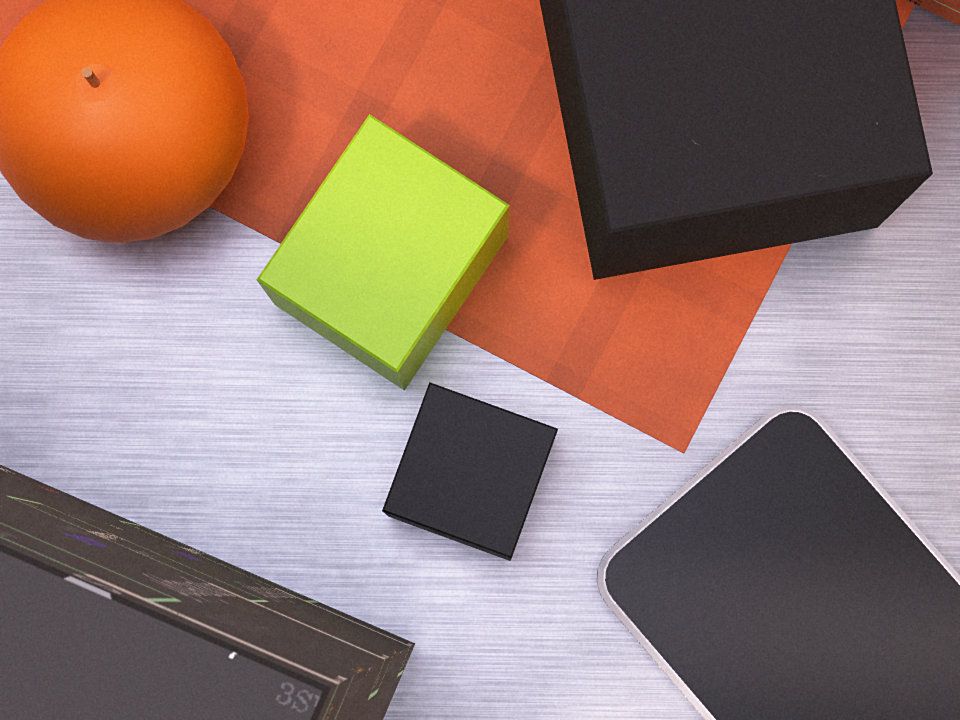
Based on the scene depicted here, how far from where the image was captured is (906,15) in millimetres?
566

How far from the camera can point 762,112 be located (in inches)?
19.25

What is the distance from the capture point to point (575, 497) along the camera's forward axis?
1.811 feet

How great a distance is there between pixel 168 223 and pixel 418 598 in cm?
12.2

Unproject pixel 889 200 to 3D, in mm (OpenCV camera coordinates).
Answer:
(105, -41, 516)

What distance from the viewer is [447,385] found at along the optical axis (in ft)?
1.824

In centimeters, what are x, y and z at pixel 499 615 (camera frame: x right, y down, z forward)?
(0.5, 6.9, 54.8)

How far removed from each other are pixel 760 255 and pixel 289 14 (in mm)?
148

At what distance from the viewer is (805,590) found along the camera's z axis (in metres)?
0.540

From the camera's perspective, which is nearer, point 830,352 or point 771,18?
point 771,18

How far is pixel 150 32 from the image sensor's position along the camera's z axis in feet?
1.664

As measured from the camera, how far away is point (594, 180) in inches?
19.60

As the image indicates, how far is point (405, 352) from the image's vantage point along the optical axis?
510 millimetres

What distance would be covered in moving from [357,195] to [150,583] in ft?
0.704

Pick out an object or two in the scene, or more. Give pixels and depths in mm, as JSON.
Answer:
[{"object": "block", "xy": [386, 252], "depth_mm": 513}]

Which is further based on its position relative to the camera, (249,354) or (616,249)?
(249,354)

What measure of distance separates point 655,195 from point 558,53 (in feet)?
0.221
